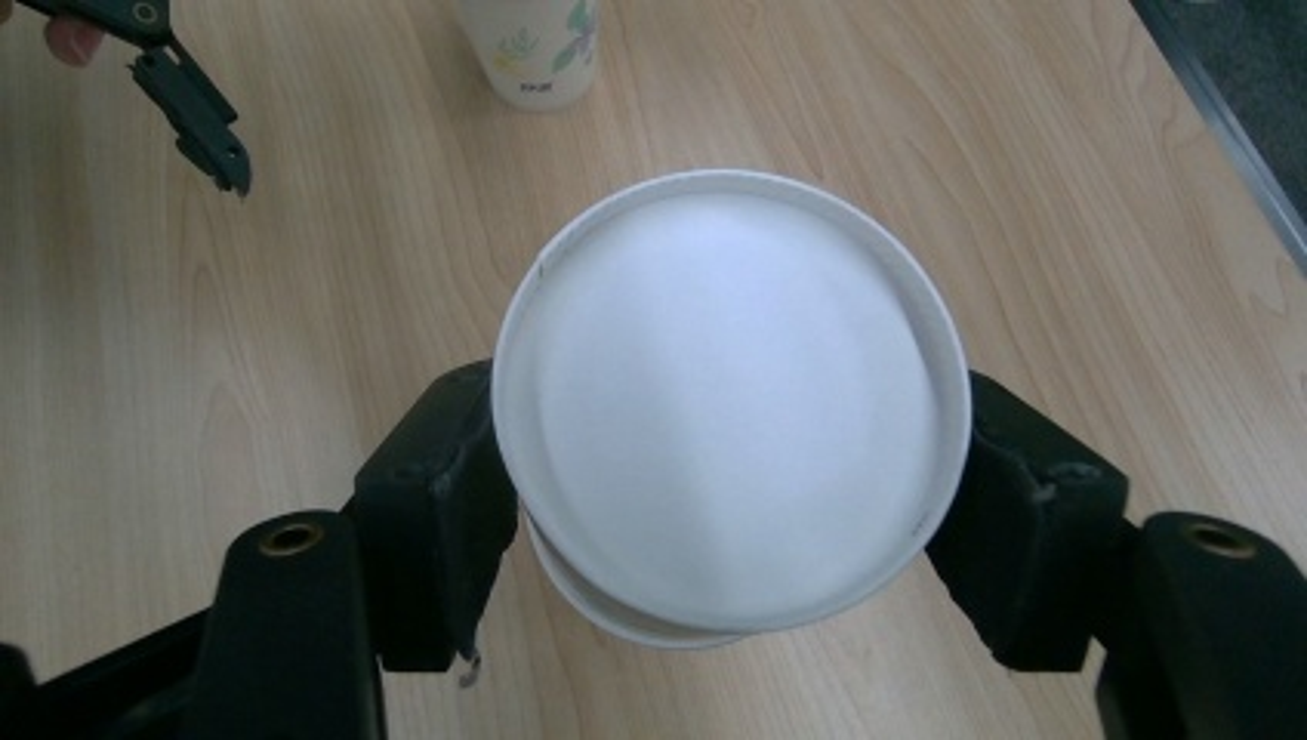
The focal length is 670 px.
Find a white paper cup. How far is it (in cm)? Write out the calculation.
Location: (732, 396)
Endpoints: (513, 474), (955, 326)
Span in the image = sqrt((955 - 513)^2 + (474 - 326)^2) = 466 px
True span ≈ 5.3 cm
Distance from the camera = focal length * true span / span in the image = 670 * 5.3 / 466 = 7.6 cm
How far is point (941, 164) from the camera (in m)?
0.314
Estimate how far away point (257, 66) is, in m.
0.329
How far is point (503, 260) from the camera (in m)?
0.300
